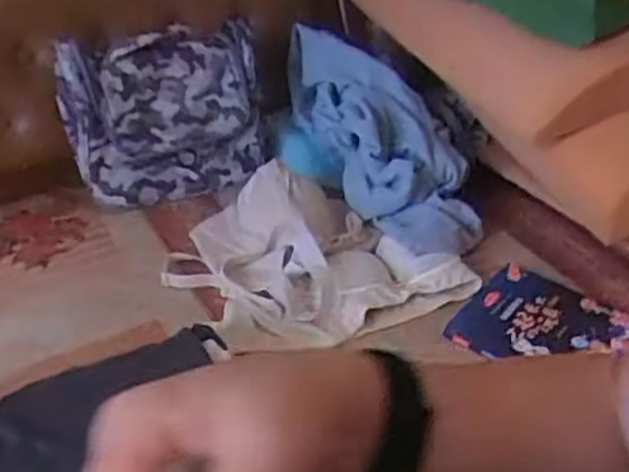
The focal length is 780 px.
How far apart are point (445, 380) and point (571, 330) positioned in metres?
0.540

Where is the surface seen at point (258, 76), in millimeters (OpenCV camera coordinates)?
(-72, -204, 998)

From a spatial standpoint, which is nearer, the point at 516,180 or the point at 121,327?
the point at 121,327

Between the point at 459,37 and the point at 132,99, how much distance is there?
16.04 inches

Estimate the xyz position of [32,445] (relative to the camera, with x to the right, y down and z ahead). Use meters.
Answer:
(-0.241, 0.179, 0.672)

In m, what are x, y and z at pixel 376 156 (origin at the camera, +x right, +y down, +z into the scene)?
(0.073, -0.093, 0.912)

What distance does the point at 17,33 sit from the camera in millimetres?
1073

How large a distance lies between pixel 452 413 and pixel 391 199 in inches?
23.89

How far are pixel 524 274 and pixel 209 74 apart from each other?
18.16 inches

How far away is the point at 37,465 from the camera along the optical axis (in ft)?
2.168

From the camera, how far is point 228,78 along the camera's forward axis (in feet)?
3.240

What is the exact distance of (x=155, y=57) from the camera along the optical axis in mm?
969

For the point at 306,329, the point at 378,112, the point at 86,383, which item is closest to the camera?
the point at 86,383

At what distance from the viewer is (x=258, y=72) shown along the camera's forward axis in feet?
3.264

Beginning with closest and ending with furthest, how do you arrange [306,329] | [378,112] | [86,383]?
[86,383], [306,329], [378,112]

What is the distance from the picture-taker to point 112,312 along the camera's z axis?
0.901m

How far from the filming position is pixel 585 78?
824 millimetres

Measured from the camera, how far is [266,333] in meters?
0.834

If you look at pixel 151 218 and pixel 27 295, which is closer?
pixel 27 295

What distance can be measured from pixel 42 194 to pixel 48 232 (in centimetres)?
6.1

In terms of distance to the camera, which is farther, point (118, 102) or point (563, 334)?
point (118, 102)

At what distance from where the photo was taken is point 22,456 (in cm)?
66.5

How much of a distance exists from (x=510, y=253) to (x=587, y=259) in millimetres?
92
